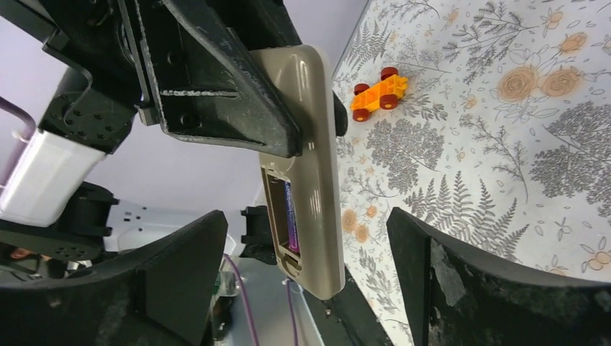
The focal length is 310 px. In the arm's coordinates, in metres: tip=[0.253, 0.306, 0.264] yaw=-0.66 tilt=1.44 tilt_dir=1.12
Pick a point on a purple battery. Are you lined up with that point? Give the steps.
Purple battery: at (290, 217)
Going straight down, the gripper lands at: (306, 214)
Error right in the picture ~ -0.010 m
Error up in the picture ~ 0.002 m
Picture right, in the arm's axes = (cos(yaw), sin(yaw)) = (cos(-0.66), sin(-0.66)) = (0.790, -0.613)
Picture up, in the arm's axes = (-sin(yaw), cos(yaw)) = (0.613, 0.790)
Move = error right * picture right + error up * picture up = -0.010 * (0.790, -0.613) + 0.002 * (0.613, 0.790) = (-0.007, 0.008) m
New position = tip + move = (0.253, 0.306) + (-0.007, 0.008) = (0.246, 0.314) m
Distance to move = sqrt((-0.007)**2 + 0.008**2) = 0.011 m
Lined up (within 0.02 m)? 0.011 < 0.02, so yes
